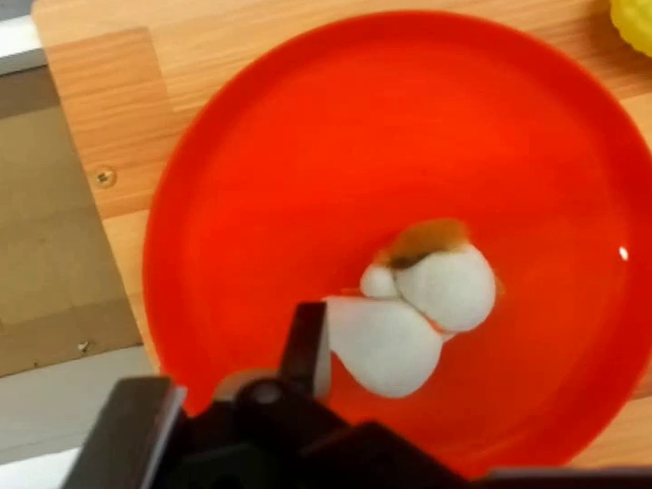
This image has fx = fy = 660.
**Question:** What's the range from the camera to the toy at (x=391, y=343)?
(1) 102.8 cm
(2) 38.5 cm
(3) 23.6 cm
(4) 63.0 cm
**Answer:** 3

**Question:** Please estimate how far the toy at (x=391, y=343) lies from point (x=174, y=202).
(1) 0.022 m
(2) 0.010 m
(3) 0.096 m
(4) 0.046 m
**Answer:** 3

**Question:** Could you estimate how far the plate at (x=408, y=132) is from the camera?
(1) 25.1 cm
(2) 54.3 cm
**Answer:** 1

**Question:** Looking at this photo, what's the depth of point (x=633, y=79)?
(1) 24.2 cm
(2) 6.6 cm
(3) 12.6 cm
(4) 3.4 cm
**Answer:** 1

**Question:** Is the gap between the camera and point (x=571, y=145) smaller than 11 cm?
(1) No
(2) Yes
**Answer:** 1

